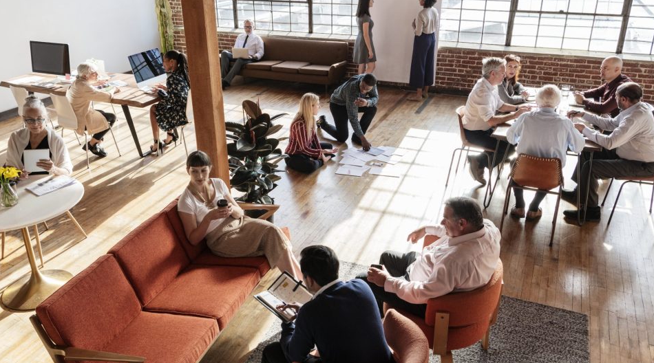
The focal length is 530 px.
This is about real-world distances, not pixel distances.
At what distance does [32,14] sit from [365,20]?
524 centimetres

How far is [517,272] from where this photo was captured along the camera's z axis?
446cm

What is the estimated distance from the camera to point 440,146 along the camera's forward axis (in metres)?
7.12

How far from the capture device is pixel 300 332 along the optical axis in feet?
8.39

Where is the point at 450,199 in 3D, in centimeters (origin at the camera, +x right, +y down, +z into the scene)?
(69, 10, 300)

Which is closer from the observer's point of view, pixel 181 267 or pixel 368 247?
pixel 181 267

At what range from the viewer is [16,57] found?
813cm

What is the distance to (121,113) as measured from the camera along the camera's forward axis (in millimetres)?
8595

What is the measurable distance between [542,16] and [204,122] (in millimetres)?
6802

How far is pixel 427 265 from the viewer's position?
3235 mm

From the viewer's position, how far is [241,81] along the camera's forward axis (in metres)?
10.5

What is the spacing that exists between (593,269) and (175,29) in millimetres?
9571

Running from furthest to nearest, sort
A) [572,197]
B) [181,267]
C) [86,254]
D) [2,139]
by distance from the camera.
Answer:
[2,139]
[572,197]
[86,254]
[181,267]

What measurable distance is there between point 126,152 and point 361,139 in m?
3.11

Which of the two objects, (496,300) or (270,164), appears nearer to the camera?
(496,300)

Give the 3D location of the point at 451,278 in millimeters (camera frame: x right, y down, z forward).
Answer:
(674, 524, 2911)

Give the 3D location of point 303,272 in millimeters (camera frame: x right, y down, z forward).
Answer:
(-118, 451, 2651)

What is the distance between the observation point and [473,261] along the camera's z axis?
291 centimetres

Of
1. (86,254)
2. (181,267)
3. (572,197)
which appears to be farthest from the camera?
(572,197)

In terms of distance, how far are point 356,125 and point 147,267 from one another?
13.1ft

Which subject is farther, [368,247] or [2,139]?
[2,139]

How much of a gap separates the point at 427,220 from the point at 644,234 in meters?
2.00

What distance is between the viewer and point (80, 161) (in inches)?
264
